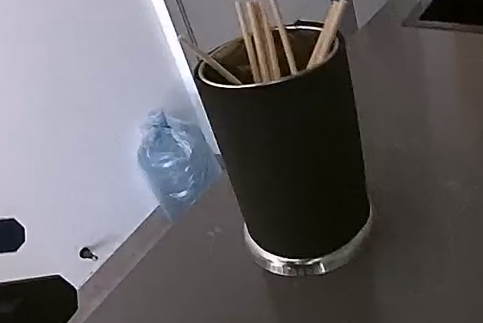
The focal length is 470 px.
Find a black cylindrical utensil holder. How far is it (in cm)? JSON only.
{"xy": [288, 158], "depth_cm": 30.9}
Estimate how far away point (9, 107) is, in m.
1.354
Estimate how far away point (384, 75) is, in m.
0.566
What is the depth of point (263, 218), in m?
0.360
